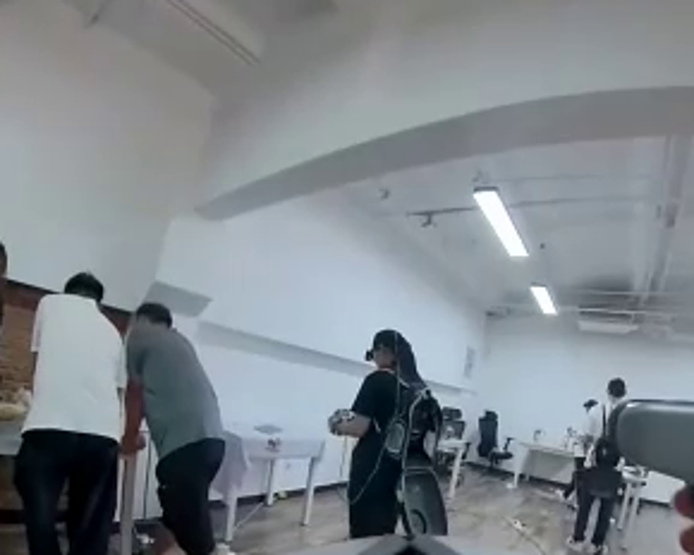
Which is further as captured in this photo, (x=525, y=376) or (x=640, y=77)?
(x=525, y=376)

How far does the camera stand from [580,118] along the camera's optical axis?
97.7cm

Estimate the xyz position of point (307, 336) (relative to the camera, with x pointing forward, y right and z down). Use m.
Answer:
(3.470, -0.386, 0.553)

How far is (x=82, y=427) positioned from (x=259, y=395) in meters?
2.085

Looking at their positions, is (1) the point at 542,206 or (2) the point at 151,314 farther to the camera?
(1) the point at 542,206

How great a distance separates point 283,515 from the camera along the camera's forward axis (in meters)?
2.746

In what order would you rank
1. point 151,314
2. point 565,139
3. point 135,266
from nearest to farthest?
point 565,139 < point 151,314 < point 135,266

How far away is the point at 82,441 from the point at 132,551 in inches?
49.20

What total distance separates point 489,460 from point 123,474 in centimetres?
581.5

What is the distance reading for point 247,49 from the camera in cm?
251.0

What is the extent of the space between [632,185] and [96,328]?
14.034ft

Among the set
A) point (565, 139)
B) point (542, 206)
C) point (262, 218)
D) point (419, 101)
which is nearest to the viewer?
point (565, 139)

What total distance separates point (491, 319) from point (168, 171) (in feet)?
19.311

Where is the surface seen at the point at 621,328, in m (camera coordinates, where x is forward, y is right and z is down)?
(5.054, 4.612, 0.668)

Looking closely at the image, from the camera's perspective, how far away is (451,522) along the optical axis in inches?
118.60

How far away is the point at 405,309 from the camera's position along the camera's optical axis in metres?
4.741

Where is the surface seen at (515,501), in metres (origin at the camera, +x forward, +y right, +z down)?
(3.931, 2.277, 3.003)

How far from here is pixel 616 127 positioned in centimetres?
94.2

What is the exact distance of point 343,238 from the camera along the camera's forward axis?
12.822ft

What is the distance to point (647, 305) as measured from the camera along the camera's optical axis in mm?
4788

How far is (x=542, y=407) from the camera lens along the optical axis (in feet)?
18.015

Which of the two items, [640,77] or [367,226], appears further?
[367,226]

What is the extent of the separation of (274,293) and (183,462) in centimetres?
191.6
